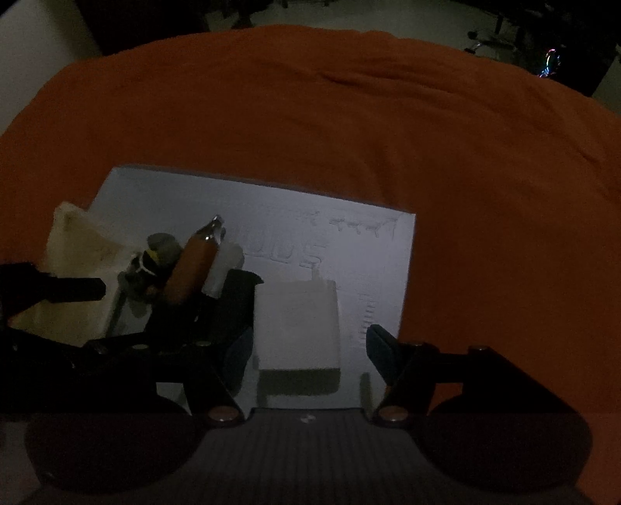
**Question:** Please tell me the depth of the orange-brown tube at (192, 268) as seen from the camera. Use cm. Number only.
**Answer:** 19.9

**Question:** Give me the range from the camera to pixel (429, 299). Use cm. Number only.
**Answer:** 22.8

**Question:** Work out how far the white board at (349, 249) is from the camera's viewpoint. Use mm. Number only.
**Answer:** 219

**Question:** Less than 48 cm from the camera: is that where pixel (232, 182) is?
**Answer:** yes

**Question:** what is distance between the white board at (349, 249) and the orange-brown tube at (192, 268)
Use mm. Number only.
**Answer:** 119

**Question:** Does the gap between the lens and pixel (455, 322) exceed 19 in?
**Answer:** no

